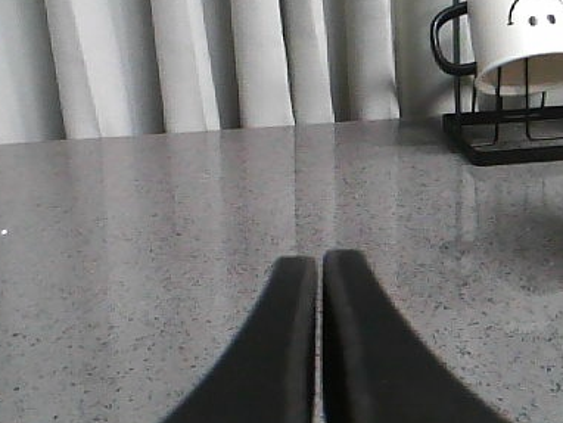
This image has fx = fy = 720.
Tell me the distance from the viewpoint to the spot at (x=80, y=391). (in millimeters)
367
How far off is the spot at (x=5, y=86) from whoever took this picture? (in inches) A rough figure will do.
31
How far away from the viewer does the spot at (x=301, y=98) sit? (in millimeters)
783
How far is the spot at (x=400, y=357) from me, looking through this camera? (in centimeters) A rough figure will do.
8
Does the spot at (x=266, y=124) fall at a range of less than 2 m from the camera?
yes
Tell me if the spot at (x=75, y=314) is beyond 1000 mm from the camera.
no
